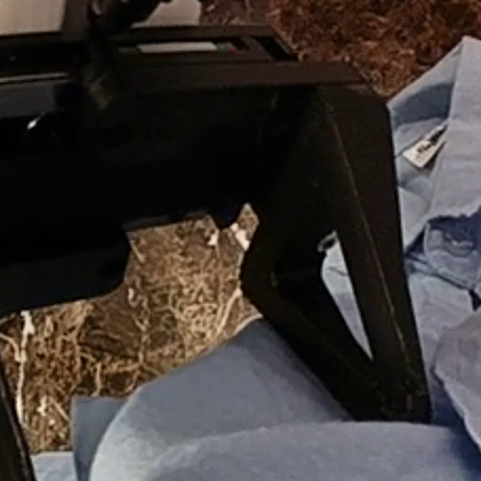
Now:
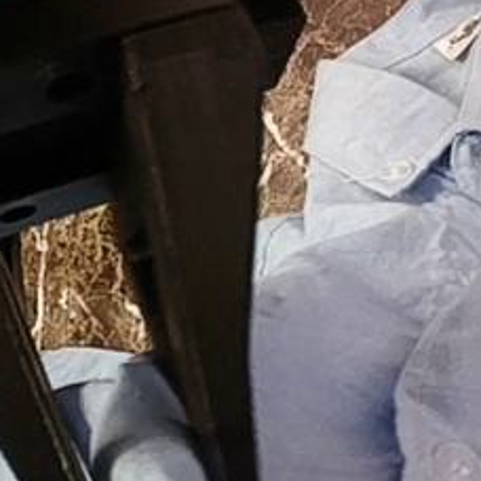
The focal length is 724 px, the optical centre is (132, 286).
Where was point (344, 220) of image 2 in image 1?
hidden
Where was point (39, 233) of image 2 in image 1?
[17, 344]
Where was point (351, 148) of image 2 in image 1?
hidden
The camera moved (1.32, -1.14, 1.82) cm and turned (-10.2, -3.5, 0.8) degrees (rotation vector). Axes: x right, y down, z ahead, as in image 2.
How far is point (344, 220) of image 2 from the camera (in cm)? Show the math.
Same point in image 1: hidden, so can't triangulate
Estimated depth ≈ 28.7 cm
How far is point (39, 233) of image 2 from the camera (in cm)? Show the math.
Same point in image 1: (17, 344)
Lens distortion: small
Without the rotation = (17, 344) rotated by (10.2, 3.5, -0.8) degrees = (62, 216)
Shift in x = 62 - 39 = 23 px
Pixels from centre = 62 - 132 = -70 px
Depth = (focal length · move right - pixels from centre · move ahead) / shift = (724 · 1.32 - (-70) · 1.82) / 23 = (955.68 - (-127.4)) / 23 = 1083.08 / 23 = 47.1 cm
